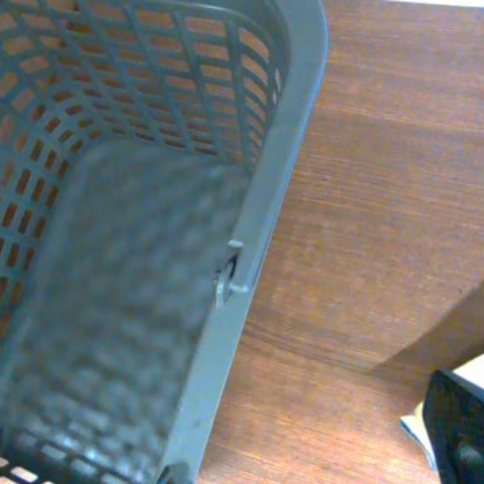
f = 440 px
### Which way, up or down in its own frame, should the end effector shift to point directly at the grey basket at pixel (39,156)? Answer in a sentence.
For pointing at the grey basket at pixel (39,156), the required vertical shift in the gripper's own frame is down.

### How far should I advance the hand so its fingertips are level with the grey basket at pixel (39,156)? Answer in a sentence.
The along-axis distance from the fingertips to the grey basket at pixel (39,156) works out to 37.7 cm.

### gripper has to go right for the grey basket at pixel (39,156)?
No.

